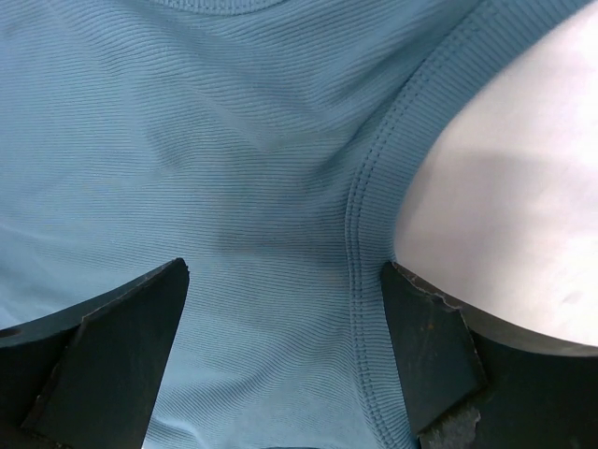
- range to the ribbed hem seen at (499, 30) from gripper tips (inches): 4
